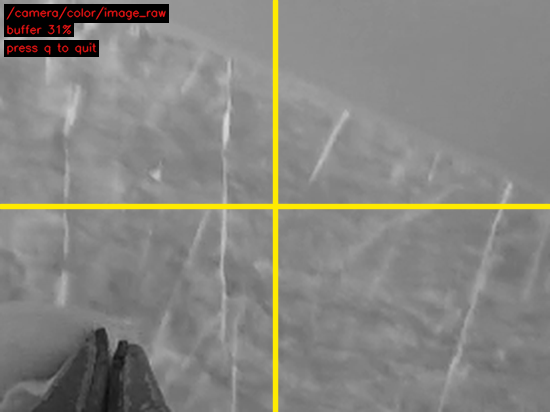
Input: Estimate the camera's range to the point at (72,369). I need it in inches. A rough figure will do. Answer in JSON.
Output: {"value_in": 5}
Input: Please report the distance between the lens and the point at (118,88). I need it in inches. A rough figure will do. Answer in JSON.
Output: {"value_in": 18}
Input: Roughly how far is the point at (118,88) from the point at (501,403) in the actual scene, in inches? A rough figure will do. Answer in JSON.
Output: {"value_in": 13}
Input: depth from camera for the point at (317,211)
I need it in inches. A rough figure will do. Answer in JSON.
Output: {"value_in": 20}
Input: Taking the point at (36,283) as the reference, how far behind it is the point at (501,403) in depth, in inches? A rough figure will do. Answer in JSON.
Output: {"value_in": 6}
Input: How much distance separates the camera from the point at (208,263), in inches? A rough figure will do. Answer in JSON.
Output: {"value_in": 18}
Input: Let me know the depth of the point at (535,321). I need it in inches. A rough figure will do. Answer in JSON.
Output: {"value_in": 23}
